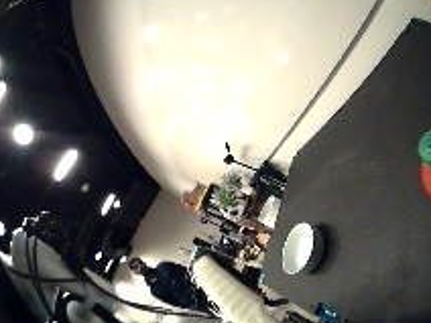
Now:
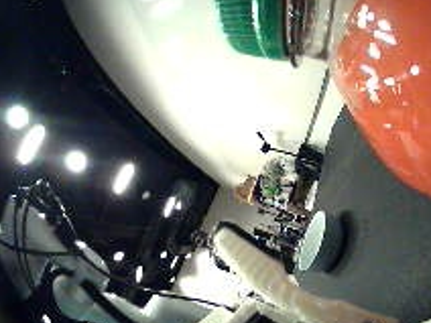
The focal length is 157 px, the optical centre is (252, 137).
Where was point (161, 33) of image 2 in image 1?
[158, 18]
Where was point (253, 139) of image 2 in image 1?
[216, 148]
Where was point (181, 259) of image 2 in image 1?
[116, 262]
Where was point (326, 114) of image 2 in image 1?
[297, 136]
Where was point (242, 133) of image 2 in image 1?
[207, 140]
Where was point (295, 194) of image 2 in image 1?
[250, 206]
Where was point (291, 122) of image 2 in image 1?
[260, 139]
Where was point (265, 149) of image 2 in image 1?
[228, 160]
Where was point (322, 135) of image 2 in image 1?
[287, 154]
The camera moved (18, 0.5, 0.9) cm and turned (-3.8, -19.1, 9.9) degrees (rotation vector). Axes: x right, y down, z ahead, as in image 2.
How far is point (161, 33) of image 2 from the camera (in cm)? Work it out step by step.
In image 1: (158, 18)
Lens distortion: too large to triangulate
Depth ≈ 88.5 cm
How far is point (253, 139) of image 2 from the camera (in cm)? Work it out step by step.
In image 1: (216, 148)
Lens distortion: small
Without the rotation = (216, 148) rotated by (3.8, 19.1, -9.9) degrees = (270, 139)
Shift in x = 270 - 253 = 17 px
Pixels from centre = 270 - 252 = 18 px
Depth = (focal length * move right - pixels from centre * move ahead) / shift = (157 * 18 - 18 * 0.9) / 17 = (2826 - 16.2) / 17 = 2809.8 / 17 = 165.3 cm
